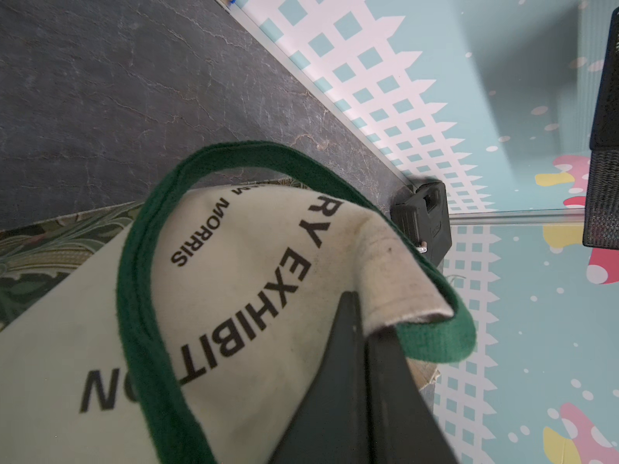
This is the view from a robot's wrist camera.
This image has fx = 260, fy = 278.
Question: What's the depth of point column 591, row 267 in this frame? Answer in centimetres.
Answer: 62.2

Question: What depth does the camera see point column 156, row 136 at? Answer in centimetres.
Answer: 28.4

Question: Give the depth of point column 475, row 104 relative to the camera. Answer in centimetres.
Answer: 40.0

